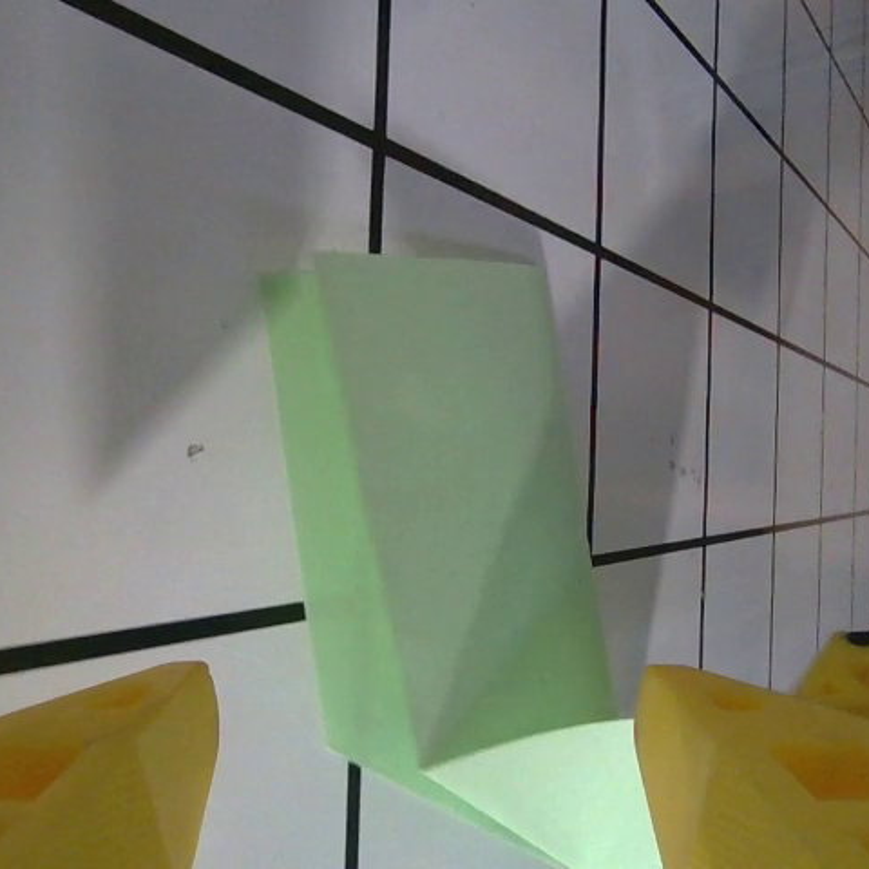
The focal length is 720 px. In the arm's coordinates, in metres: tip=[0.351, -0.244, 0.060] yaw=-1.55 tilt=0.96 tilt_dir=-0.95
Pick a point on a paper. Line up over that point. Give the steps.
Paper: at (435, 491)
Where the gripper would land: (205, 635)
Gap right in the picture ≈ 0.045 m
Gap up in the picture ≈ 0.024 m
Picture right, in the arm's axes = (cos(yaw), sin(yaw)) = (cos(-1.55), sin(-1.55)) = (0.021, -1.000)
Picture up, in the arm's axes = (-sin(yaw), cos(yaw)) = (1.000, 0.021)
Move = gap right · picture right + gap up · picture up = 0.045 · (0.021, -1.000) + 0.024 · (1.000, 0.021) = (0.025, -0.044) m
Target = tip + move = (0.351, -0.244) + (0.025, -0.044) = (0.376, -0.288) m
Distance to move = √(0.025² + (-0.044)²) = 0.051 m
Lined up before moving (within 0.02 m)? 0.051 ≥ 0.02, so no
